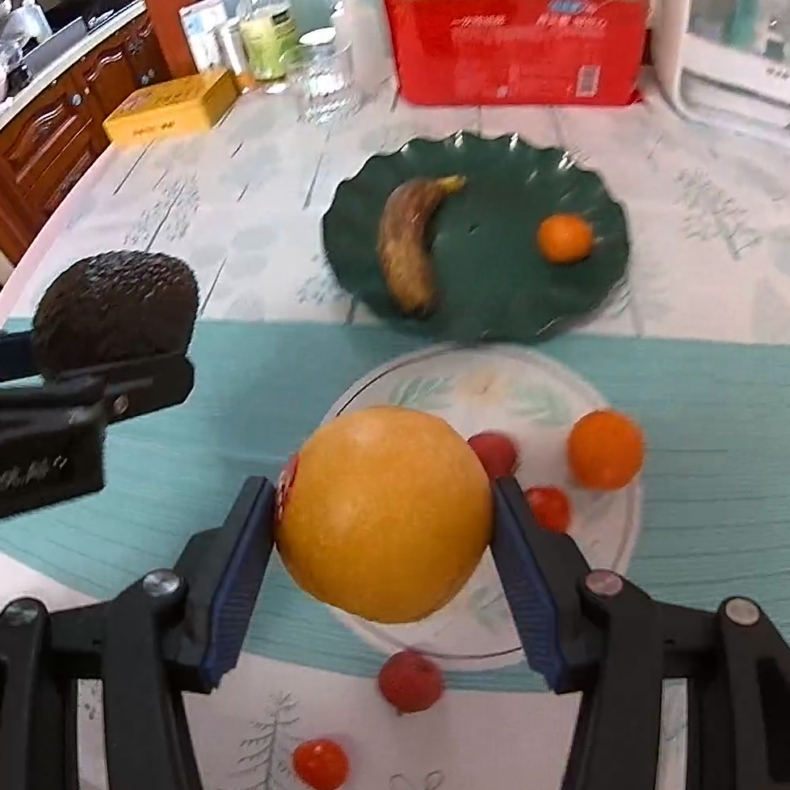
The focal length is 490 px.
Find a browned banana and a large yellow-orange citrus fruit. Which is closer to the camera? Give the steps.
Browned banana: pixel (411, 242), depth ≈ 34.2 cm
Large yellow-orange citrus fruit: pixel (383, 514), depth ≈ 10.1 cm
Compare the depths: 10.1 < 34.2
Closer: large yellow-orange citrus fruit
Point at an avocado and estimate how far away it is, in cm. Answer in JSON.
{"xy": [116, 310], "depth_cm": 14.8}
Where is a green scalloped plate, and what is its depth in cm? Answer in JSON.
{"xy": [476, 304], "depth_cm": 34.2}
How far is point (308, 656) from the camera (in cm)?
23.4
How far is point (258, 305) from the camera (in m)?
0.381
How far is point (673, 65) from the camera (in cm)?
42.0
